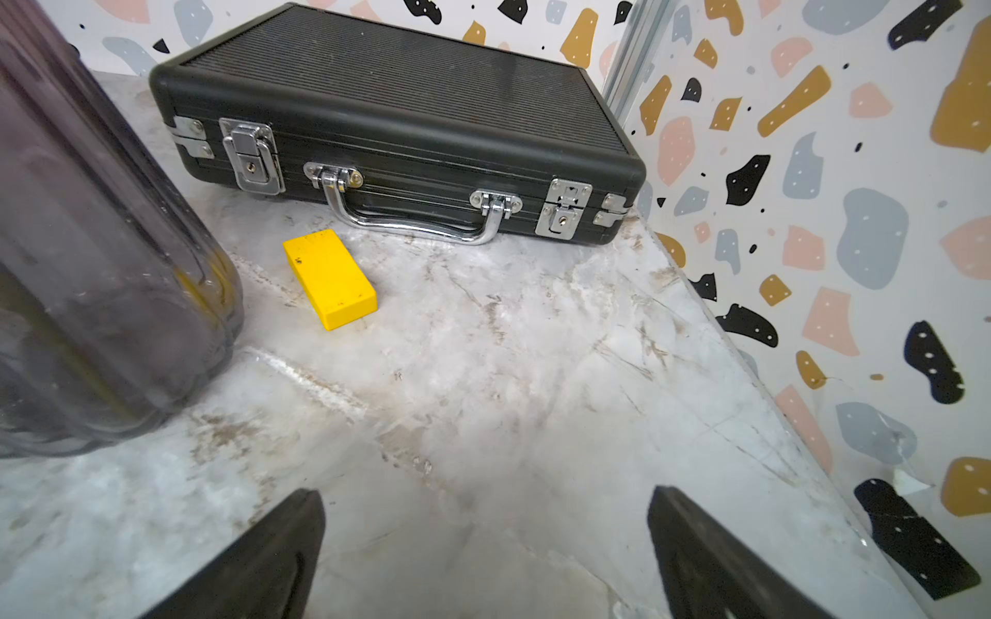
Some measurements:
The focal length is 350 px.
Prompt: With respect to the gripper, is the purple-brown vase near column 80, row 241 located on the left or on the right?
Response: left

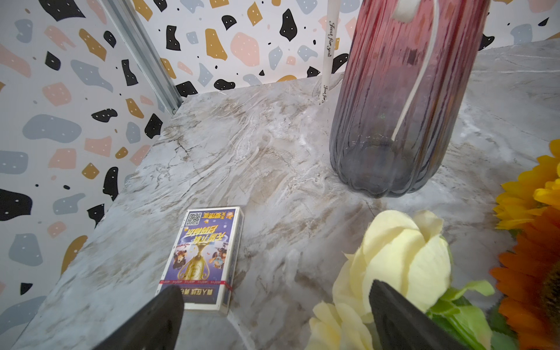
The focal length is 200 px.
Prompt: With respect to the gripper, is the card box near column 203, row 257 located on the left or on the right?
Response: left

